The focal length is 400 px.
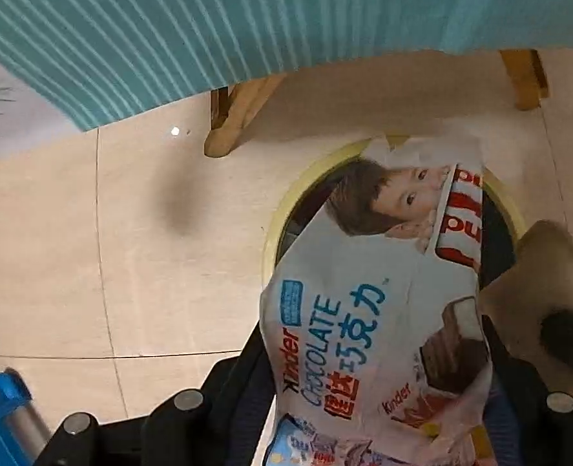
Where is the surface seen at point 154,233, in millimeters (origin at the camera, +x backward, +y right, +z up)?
(-607, -210, -2)

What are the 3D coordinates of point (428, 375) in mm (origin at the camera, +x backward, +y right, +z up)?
(-80, 30, -32)

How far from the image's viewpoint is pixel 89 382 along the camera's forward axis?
0.61 m

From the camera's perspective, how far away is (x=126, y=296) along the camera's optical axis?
0.61 m

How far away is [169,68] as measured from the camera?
0.351ft

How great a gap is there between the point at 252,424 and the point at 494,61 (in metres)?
0.66

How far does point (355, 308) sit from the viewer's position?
0.09 m

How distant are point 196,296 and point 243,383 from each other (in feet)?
1.70

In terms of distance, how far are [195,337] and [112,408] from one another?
225mm

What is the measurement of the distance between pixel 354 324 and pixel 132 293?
590 mm

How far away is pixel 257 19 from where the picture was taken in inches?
3.57

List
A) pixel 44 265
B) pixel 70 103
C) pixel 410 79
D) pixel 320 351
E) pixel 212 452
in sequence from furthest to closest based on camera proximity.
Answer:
pixel 44 265 > pixel 410 79 > pixel 70 103 > pixel 320 351 > pixel 212 452

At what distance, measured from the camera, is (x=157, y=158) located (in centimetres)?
61.8

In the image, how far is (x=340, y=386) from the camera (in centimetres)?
9.1

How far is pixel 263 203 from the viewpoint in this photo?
58.2 cm

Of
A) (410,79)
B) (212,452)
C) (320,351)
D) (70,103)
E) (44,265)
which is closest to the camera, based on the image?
(212,452)

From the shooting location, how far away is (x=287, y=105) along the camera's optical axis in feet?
1.94

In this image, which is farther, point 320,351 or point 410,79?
point 410,79

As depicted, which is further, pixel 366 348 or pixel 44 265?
pixel 44 265

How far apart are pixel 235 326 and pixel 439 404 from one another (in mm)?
514

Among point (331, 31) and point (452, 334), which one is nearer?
point (452, 334)

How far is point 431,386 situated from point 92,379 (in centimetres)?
68.7

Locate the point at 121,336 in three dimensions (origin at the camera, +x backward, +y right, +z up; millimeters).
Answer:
(-604, -278, -167)
